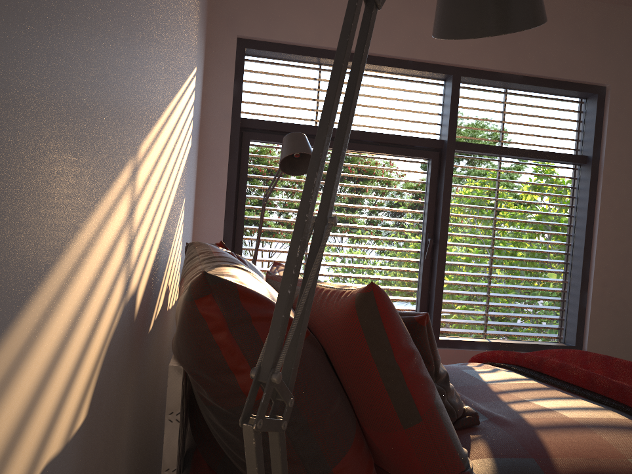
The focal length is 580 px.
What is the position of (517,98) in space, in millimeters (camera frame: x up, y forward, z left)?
(996, 4258, -1455)

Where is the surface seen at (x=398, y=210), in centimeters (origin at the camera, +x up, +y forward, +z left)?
(18, 411, -58)

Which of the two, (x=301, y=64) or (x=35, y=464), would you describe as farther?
(x=301, y=64)

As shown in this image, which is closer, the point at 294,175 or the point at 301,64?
the point at 294,175

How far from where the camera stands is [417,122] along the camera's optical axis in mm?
4136

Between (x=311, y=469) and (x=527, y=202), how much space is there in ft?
11.6

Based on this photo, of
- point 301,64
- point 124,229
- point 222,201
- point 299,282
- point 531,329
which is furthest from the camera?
point 531,329

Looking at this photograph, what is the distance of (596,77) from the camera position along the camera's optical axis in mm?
4173

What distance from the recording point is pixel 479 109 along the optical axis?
4212mm

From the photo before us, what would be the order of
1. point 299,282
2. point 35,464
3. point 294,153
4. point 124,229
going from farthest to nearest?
point 294,153
point 299,282
point 124,229
point 35,464

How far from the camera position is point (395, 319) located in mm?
1240

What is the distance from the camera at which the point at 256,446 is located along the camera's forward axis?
420mm

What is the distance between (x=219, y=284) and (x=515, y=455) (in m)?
0.99

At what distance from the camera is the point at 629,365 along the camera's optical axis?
247cm

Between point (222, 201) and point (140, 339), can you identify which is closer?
point (140, 339)

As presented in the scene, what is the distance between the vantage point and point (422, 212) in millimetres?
4135

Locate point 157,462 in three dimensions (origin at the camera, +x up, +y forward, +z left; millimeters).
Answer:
(-809, 2041, 571)

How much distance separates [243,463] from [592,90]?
3.98 meters

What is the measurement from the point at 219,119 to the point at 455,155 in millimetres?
1678

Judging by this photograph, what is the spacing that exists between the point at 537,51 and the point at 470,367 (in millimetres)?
2468

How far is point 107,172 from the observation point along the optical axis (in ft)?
2.72

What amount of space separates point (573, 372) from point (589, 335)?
2.11m

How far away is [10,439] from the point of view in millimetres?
483
